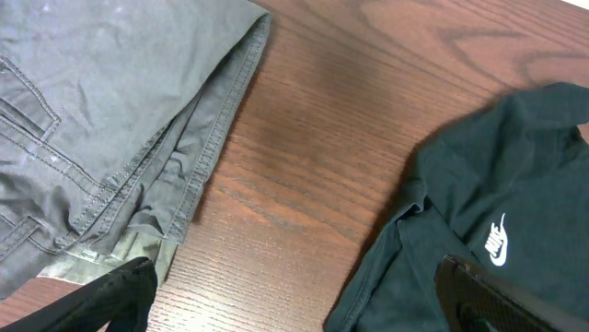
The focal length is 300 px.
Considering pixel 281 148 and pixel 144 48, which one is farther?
pixel 281 148

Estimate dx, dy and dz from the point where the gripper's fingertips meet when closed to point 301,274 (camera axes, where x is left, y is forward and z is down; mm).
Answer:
(-5, 173, 63)

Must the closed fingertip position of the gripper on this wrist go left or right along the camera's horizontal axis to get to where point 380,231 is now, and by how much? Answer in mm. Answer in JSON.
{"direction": "right", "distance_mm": 74}

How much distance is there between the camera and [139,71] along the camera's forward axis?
218 mm

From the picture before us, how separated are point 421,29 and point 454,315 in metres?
0.324

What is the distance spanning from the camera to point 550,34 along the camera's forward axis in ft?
1.141

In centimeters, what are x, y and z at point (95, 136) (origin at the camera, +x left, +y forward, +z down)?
(14.4, 21.1, -2.1)

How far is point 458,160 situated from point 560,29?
0.728 feet

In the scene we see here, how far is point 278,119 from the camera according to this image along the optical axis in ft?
0.954

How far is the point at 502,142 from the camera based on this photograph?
29.8cm

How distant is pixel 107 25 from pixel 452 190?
0.332 metres

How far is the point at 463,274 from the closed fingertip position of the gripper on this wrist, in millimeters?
49

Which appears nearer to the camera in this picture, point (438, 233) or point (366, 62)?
point (438, 233)

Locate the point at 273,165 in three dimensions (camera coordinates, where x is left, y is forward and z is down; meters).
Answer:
(0.022, 0.282, -0.001)

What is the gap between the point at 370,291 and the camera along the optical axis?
0.866 ft

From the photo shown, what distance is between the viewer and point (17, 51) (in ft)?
0.718

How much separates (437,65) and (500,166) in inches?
4.83

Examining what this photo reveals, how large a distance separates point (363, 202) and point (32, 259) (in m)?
0.254

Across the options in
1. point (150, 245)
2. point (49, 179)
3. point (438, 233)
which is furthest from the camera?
point (438, 233)

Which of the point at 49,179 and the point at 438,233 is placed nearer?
the point at 49,179

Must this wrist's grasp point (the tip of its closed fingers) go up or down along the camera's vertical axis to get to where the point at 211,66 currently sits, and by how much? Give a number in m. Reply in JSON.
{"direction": "up", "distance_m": 0.109}

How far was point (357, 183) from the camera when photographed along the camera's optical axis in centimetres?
28.9

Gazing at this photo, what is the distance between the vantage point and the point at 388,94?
1.015 ft

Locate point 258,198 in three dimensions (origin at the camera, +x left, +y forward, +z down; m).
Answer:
(0.036, 0.275, 0.029)

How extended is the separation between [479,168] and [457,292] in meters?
0.260

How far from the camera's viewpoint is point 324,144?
0.292 meters

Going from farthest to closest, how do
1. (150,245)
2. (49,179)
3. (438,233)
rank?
(438,233), (150,245), (49,179)
